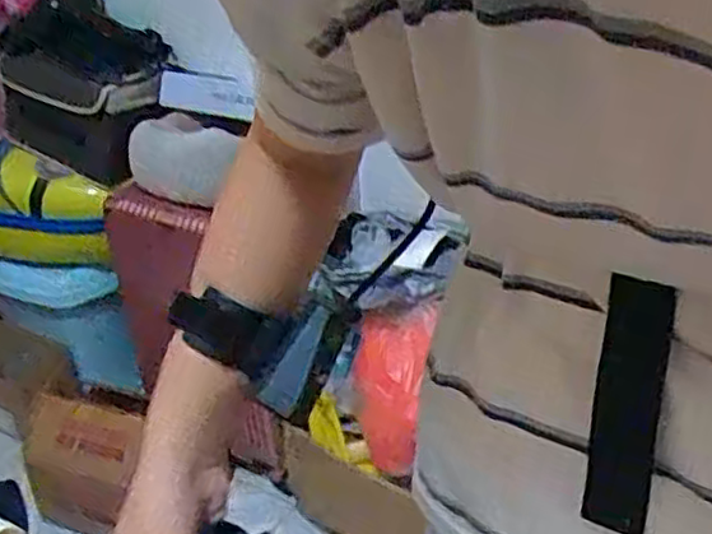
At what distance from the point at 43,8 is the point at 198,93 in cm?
34.1

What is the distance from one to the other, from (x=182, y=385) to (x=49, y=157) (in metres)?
1.18

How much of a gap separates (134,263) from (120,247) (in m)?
0.05

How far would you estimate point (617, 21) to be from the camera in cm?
22.6

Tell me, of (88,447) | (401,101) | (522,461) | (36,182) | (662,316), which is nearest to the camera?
(401,101)

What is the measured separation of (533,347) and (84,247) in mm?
1233

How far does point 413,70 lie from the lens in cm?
26.8

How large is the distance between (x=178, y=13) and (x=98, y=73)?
0.23m

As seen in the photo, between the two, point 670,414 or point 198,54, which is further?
point 198,54

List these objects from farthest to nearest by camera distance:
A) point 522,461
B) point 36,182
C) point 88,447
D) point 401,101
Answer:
point 36,182, point 88,447, point 522,461, point 401,101

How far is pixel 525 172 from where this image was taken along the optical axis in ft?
0.95

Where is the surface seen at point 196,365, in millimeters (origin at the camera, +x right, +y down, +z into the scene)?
(-94, 58, 487)

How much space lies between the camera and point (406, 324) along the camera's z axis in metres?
1.20

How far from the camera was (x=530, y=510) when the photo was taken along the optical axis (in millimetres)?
450

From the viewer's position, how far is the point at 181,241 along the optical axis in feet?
5.04

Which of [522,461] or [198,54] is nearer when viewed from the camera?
[522,461]

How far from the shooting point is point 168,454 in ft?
1.58

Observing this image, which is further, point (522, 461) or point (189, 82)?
point (189, 82)

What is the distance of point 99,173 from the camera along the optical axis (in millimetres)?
1444

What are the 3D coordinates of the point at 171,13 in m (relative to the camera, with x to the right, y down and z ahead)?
(-0.361, -0.496, 1.605)

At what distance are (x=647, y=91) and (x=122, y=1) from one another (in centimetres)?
151.7

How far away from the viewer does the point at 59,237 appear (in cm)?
152.2

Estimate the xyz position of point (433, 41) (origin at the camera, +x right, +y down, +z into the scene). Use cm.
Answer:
(2.4, -7.0, 25.8)
